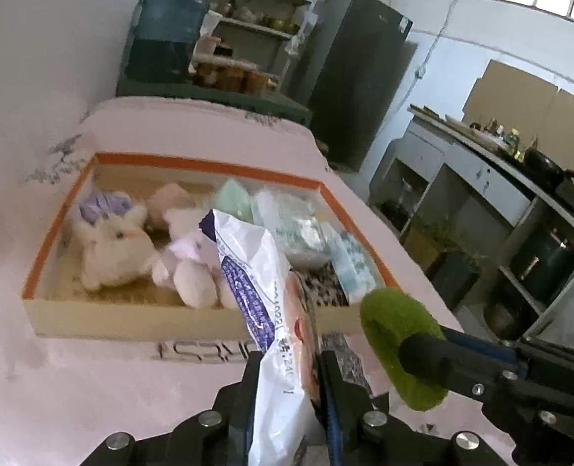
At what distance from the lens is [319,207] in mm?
407

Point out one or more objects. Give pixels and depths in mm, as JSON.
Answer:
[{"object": "orange-rimmed box", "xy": [49, 253], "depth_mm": 176}, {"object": "plush toys", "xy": [113, 253], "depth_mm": 185}]

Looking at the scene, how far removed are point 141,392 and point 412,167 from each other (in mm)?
1634

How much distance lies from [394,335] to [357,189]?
7.465ft

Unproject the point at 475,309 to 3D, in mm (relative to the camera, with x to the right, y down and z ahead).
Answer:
(868, 319, 1176)

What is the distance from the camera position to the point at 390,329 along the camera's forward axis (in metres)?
0.136

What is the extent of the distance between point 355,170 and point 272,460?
2.804m

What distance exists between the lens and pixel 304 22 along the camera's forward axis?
1964 millimetres

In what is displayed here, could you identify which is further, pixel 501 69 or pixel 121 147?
pixel 501 69

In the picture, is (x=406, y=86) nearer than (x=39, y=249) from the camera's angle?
No

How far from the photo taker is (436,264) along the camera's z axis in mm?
1345

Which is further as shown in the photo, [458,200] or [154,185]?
[458,200]

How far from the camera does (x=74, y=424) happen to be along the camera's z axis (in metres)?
0.110

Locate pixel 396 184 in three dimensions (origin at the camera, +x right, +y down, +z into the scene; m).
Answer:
(0.633, -0.300, 1.691)

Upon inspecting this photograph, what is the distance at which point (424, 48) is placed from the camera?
200.5cm

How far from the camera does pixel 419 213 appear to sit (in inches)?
57.77

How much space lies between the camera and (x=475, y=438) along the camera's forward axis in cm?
5.5

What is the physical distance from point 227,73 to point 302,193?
3.071 ft
